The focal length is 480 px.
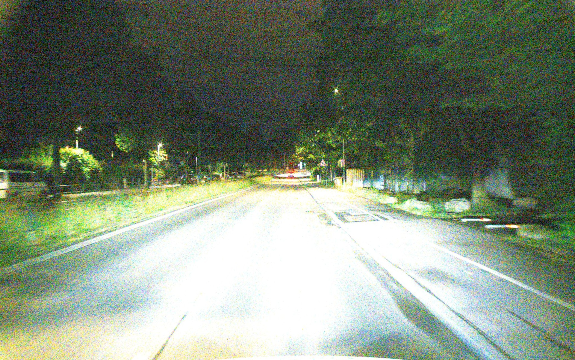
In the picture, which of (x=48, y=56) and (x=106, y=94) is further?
(x=106, y=94)

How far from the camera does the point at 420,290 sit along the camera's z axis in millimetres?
6330

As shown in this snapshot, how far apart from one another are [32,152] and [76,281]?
152 ft

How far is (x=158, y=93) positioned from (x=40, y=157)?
1266 centimetres

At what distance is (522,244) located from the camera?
9.38 metres

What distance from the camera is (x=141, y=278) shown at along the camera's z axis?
7.14m

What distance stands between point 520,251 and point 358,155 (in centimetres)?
4325

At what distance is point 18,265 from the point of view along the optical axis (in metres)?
7.67

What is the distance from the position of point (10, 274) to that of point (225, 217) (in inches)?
392

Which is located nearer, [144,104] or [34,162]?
[34,162]

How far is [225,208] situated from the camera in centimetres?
2163

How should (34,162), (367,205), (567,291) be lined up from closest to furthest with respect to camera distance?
1. (567,291)
2. (367,205)
3. (34,162)

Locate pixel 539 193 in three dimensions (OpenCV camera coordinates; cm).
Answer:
(446, 28, 871)

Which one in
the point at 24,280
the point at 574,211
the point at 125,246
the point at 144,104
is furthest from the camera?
the point at 144,104

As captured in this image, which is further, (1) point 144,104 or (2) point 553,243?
(1) point 144,104

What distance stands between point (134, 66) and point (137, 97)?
285 centimetres

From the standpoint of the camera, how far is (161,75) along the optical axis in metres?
50.0

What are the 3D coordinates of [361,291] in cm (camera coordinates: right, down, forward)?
(92, 146, 645)

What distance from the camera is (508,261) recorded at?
7.65 meters

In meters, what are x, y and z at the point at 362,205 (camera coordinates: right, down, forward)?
(3.18, 1.21, 21.90)

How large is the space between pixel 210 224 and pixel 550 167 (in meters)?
9.54

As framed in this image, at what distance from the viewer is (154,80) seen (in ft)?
174

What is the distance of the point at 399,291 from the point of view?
21.4ft
